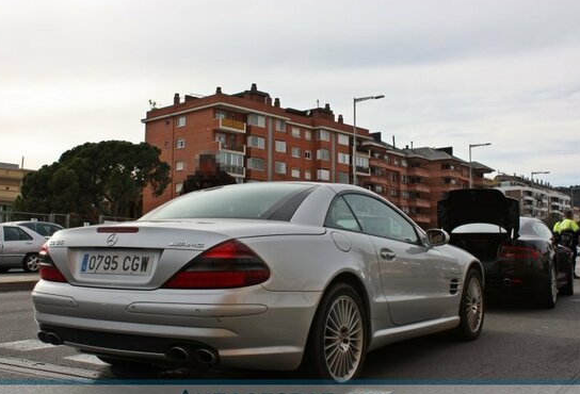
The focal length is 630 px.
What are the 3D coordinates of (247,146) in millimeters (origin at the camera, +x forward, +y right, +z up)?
(69742, -4684, 5644)

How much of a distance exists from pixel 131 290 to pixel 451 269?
313cm

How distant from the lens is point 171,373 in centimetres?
464

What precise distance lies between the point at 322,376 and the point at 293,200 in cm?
121

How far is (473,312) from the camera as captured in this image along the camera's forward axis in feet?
20.1

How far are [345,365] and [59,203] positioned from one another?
51.8 m

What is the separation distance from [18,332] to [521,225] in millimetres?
6735

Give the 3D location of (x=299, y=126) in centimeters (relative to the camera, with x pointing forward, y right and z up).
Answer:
(7632, 111, 867)

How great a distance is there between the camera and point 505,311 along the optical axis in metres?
8.42

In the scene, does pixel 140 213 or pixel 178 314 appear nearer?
pixel 178 314

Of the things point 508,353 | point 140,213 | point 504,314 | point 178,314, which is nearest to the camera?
point 178,314

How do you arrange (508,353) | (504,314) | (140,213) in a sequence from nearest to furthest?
(508,353), (504,314), (140,213)

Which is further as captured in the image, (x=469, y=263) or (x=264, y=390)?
(x=469, y=263)

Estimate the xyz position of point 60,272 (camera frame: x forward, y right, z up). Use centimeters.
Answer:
(402, -146, -48)

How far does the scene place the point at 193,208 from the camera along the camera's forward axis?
4682mm

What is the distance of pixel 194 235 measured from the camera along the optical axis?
143 inches

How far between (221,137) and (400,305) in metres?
64.2

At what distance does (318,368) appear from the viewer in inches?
149

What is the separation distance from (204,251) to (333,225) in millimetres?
1139

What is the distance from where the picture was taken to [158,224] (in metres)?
3.95

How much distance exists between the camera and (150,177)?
193ft

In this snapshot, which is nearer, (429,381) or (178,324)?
(178,324)

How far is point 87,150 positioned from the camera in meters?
56.3
